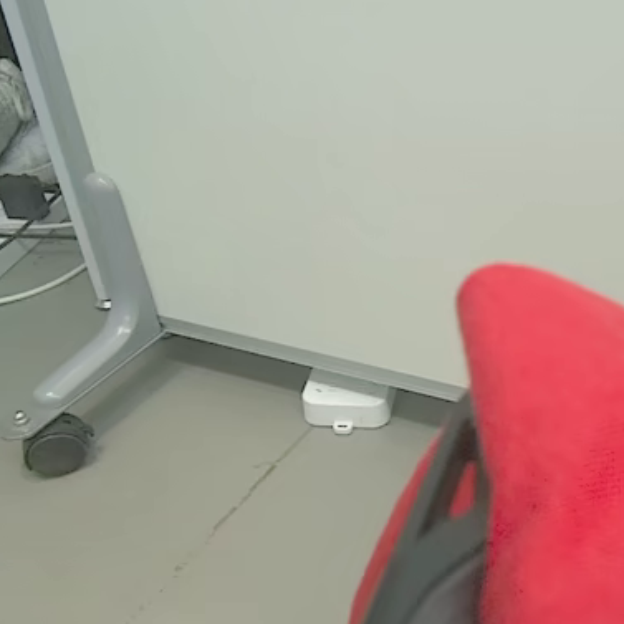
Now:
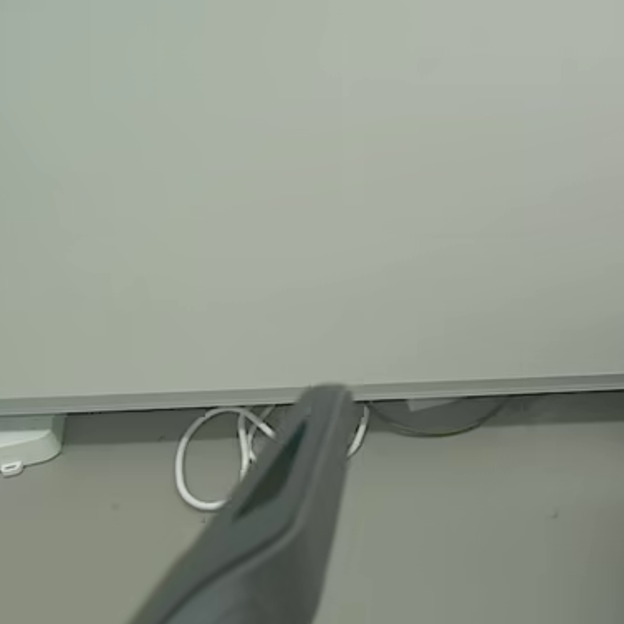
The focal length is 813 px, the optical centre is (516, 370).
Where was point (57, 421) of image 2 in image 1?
[389, 392]
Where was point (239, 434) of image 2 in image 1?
hidden
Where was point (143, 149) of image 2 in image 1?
[562, 151]
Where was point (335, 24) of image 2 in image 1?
out of view
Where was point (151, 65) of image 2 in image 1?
[600, 62]
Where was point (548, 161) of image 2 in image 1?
out of view
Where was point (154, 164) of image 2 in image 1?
[569, 168]
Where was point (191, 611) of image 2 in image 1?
on the gripper
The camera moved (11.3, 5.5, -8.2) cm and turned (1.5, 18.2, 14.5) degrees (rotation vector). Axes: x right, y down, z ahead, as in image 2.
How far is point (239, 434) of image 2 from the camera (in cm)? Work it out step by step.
In image 1: hidden, so can't triangulate
Depth ~ 87.6 cm
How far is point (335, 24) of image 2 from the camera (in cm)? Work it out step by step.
In image 1: out of view, so can't triangulate
Depth ~ 61.3 cm
